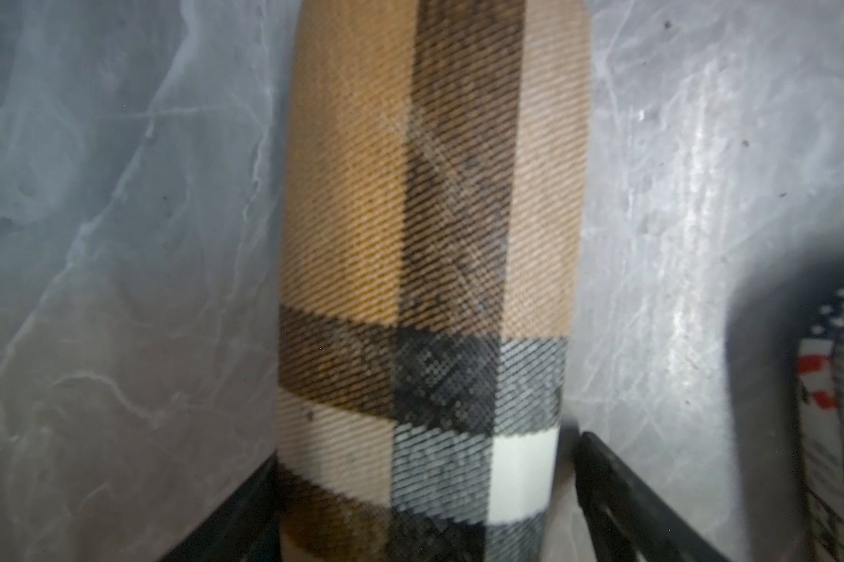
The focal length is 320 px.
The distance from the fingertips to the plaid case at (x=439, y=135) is 3.2 inches.
